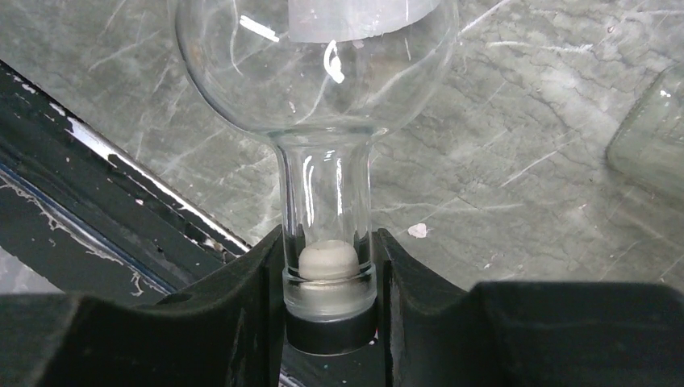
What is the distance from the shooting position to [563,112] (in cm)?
17.0

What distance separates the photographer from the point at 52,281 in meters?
0.244

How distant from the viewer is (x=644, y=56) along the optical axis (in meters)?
0.159

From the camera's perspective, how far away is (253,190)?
208 mm

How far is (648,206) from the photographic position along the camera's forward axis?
0.175 meters

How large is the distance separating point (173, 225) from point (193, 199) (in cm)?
2.4

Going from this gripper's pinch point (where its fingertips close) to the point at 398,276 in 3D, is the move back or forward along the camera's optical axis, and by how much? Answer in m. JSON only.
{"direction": "back", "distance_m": 0.061}

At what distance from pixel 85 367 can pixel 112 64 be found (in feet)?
0.727

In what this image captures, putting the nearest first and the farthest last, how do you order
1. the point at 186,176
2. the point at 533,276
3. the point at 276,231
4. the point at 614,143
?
the point at 276,231, the point at 614,143, the point at 533,276, the point at 186,176

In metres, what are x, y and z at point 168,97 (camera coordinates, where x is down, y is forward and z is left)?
(-0.055, 0.202, 0.104)

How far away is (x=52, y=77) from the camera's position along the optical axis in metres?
0.212

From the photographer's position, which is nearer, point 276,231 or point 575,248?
point 276,231

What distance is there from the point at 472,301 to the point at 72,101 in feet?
0.862

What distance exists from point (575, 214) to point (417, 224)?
3.22 inches

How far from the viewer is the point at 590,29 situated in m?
0.160

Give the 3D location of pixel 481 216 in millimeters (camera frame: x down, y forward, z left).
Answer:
(13, 190, -72)

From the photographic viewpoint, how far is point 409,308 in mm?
64

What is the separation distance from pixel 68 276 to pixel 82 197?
0.196 ft

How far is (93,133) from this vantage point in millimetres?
216

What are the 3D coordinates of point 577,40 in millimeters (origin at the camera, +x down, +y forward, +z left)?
(-71, 162, -107)

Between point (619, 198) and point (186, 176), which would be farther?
point (186, 176)

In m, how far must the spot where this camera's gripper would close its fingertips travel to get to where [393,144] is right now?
0.066

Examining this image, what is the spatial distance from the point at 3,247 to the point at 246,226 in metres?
0.184

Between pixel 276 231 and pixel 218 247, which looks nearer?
pixel 276 231

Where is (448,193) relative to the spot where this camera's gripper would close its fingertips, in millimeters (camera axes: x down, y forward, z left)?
(-18, 40, -60)

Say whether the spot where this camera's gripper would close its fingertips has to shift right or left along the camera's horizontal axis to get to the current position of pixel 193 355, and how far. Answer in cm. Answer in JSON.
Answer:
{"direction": "left", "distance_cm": 1.9}

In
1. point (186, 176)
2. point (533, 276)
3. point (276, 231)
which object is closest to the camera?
point (276, 231)
